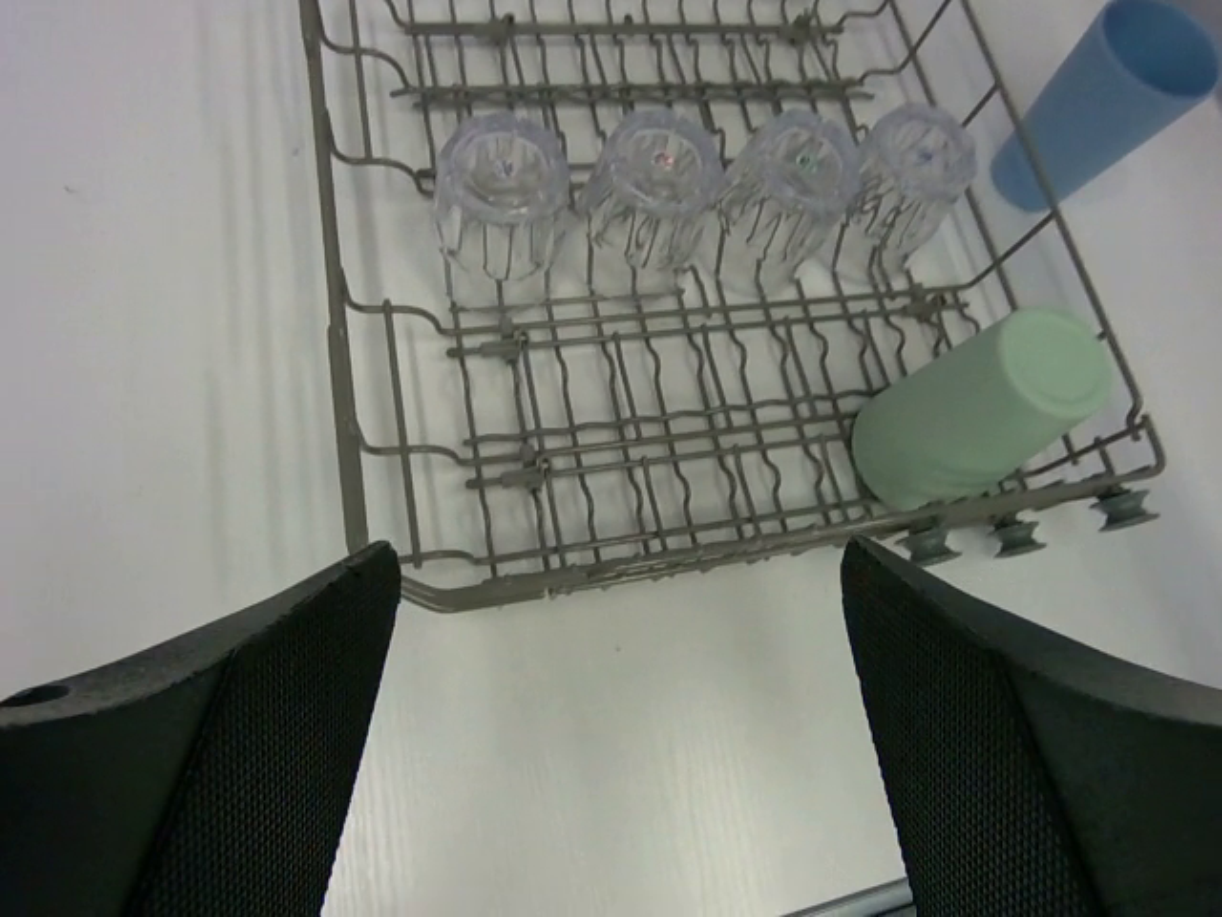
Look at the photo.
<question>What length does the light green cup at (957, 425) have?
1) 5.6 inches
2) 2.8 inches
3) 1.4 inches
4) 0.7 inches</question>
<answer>1)</answer>
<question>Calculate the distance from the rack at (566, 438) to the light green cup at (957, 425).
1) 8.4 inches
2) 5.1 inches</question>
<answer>1)</answer>
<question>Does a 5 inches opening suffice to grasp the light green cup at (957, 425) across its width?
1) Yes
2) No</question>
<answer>1)</answer>
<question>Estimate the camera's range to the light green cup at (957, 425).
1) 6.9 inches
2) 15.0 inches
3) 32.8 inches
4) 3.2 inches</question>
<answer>2)</answer>
